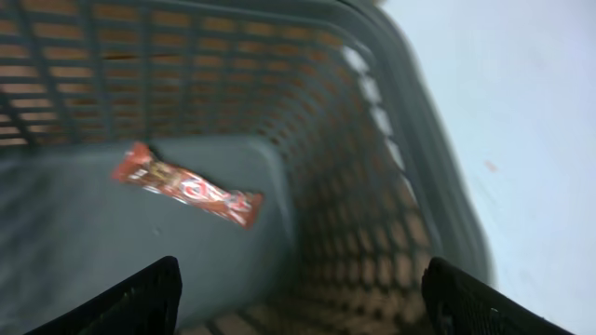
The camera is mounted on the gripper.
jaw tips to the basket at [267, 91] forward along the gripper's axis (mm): 280
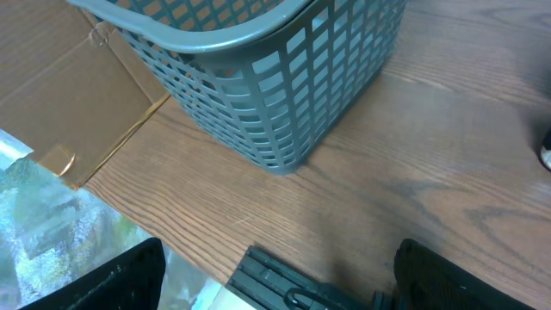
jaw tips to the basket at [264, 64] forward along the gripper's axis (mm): 173
